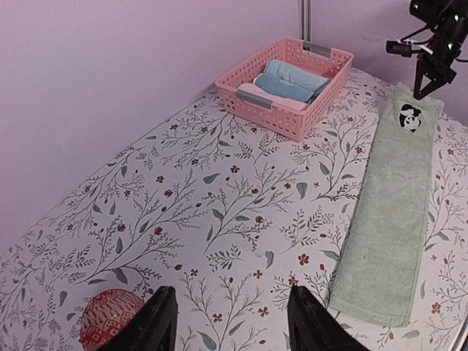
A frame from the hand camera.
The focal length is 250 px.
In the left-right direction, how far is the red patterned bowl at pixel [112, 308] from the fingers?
left: 0.17 m

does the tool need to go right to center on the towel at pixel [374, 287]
yes

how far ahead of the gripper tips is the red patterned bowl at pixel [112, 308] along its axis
0.12 m

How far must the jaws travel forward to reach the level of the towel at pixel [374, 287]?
0.13 m

